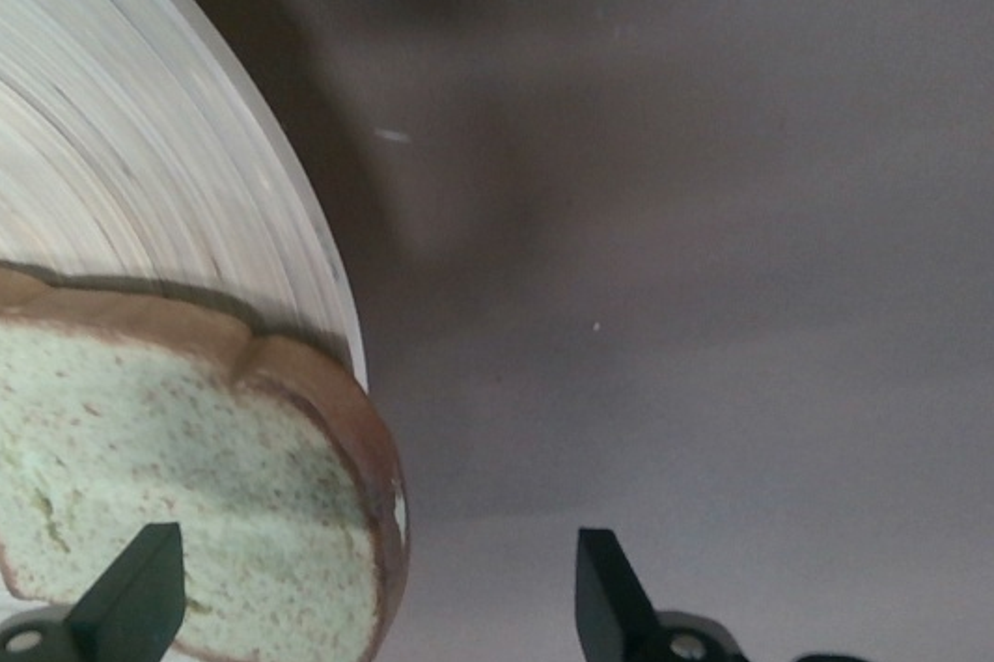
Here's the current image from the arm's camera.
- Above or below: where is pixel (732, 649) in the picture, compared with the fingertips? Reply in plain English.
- In the picture, pixel (732, 649) is below the fingertips.
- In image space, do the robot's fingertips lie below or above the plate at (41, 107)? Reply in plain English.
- The robot's fingertips appear below the plate at (41, 107) in the picture.
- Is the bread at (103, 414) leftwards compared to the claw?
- yep
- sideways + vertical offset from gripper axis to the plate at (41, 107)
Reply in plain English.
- 8.2 cm to the left and 10.1 cm up, then it's aligned.
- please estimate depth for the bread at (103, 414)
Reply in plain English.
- Looks like 17.0 cm.
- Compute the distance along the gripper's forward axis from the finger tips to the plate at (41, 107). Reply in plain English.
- Looks like 1.9 cm.
